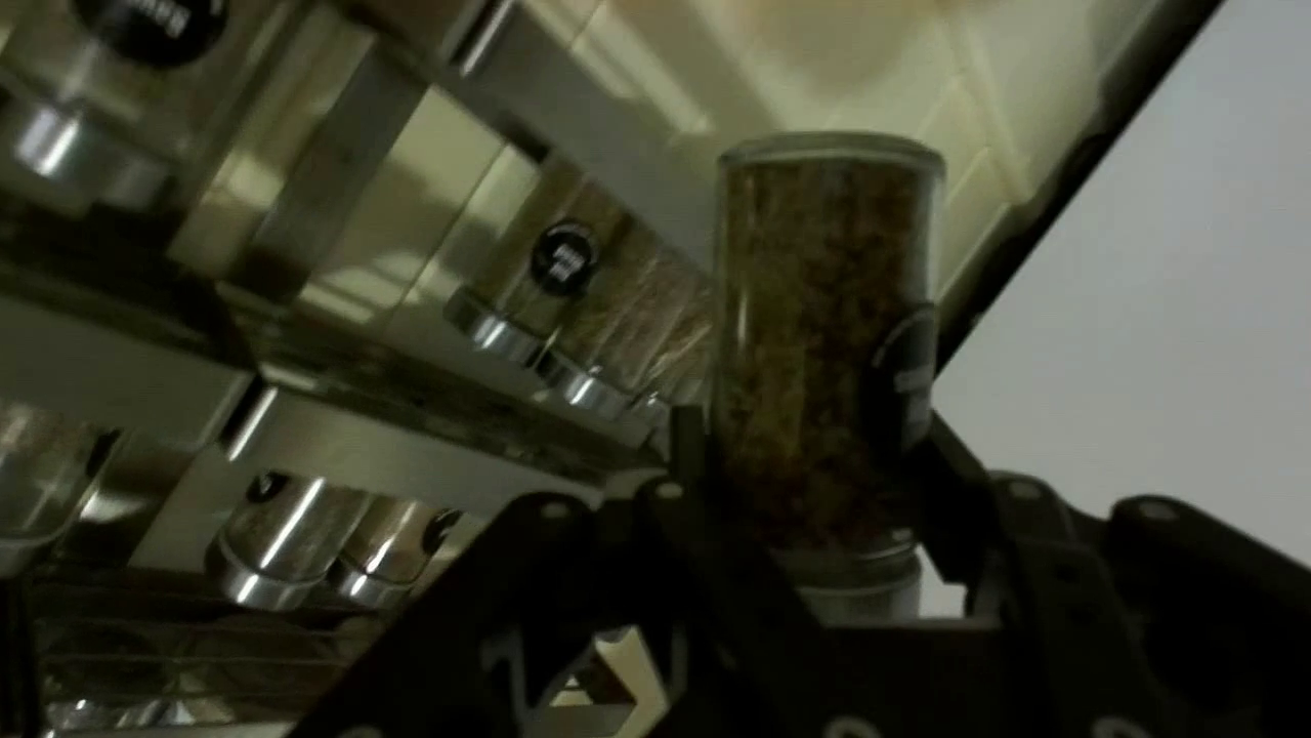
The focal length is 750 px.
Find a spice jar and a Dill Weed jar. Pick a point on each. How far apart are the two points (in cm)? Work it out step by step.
Spice jar: pixel (507, 309), depth: about 31.1 cm
Dill Weed jar: pixel (826, 321), depth: about 13.4 cm
Difference across the image: about 9.5 cm
Depth difference = 31.1 - 13.4 = 17.7 cm
Total distance = sqrt(difference across the image^2 + depth difference^2) = sqrt(9.5^2 + 17.7^2) = 20.1 cm
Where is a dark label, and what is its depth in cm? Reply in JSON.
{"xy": [161, 32], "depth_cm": 17.5}
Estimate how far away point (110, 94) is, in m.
0.177
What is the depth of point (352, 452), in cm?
24.9
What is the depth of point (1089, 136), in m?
0.626
